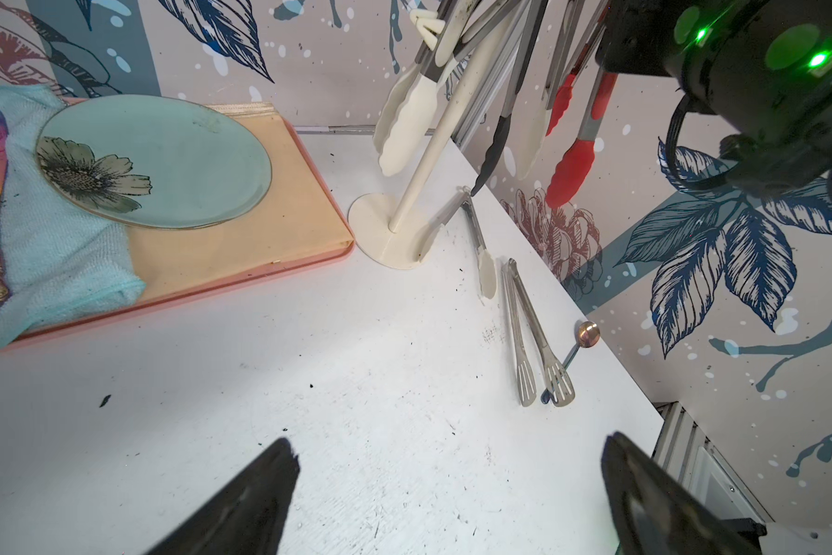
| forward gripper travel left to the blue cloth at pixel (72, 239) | 19.9 centimeters |
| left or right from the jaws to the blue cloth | Left |
